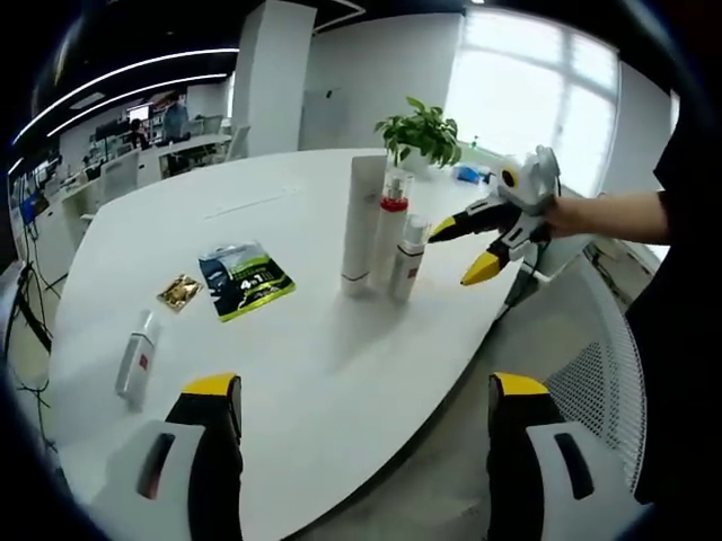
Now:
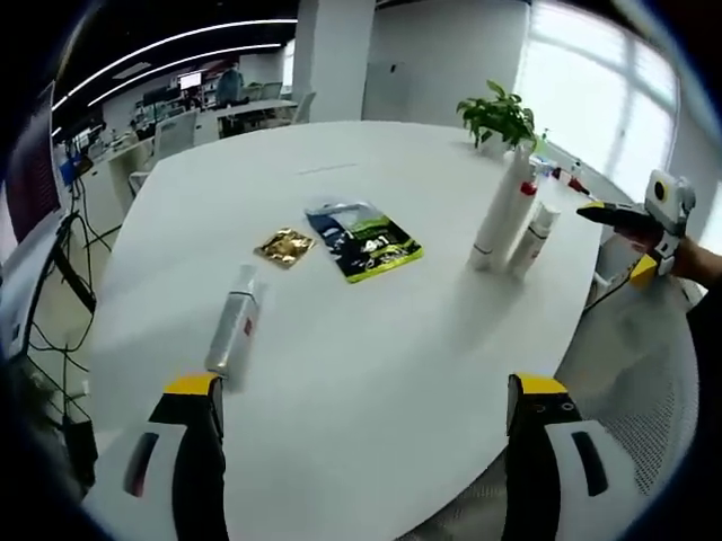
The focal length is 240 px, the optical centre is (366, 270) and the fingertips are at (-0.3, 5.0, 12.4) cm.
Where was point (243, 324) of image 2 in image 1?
[138, 360]
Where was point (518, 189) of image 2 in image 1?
[380, 209]
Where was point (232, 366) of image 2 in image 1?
[134, 395]
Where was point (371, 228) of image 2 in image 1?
[250, 267]
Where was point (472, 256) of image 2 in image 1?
[342, 284]
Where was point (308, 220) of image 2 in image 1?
[200, 265]
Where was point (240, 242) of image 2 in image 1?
[149, 290]
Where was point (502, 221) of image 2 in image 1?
[369, 244]
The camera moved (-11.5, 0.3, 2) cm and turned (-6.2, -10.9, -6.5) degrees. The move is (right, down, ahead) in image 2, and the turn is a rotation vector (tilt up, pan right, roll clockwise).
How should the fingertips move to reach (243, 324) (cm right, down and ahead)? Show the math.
In image 1: (138, 360)
Lens distortion: too large to triangulate
Depth by eye ≈ 19.6 cm
Right of the camera ≈ -11.3 cm
Down from the camera ≈ 5.0 cm
Offset = (right, down, depth) − fingertips = (-11.3, 5.0, 19.6) − (-0.3, 5.0, 12.4) = (-11.0, 0.0, 7.2) cm
Between the fingers? no
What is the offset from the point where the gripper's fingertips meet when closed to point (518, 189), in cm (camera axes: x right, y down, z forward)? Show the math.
In image 1: (380, 209)
Lens distortion: too large to triangulate
Depth by eye ≈ 23.1 cm
Right of the camera ≈ 18.1 cm
Down from the camera ≈ -9.6 cm
Offset = (right, down, depth) − fingertips = (18.1, -9.6, 23.1) − (-0.3, 5.0, 12.4) = (18.4, -14.6, 10.7) cm
Between the fingers? no
